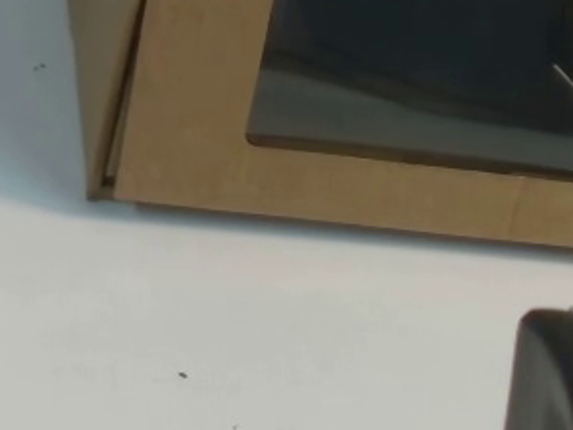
the point at (92,244) distance from viewpoint (cm): 42
depth at the point at (36,153) (cm): 47
the point at (468,135) depth (from camera) (cm): 47
lens-to-point at (564,88) distance (cm): 47
